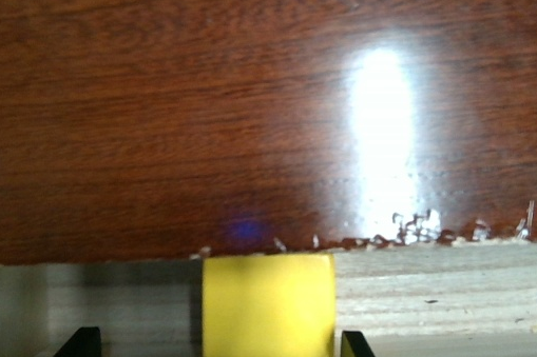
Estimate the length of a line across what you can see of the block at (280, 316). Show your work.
Physical size ≈ 5.1 cm
Edges: (202, 316), (336, 316)
Size in pixels = 336 - 202 = 134 px
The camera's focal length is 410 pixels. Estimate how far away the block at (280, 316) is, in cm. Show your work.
Distance from the camera = focal length * physical size / size in pixels = 410 * 5.1 / 134 = 15.6 cm
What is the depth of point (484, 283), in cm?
19.6
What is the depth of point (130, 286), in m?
0.20
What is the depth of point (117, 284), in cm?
20.3
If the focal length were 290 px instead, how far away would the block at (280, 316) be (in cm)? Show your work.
Distance from the camera = focal length * physical size / size in pixels = 290 * 5.1 / 134 = 11.0 cm
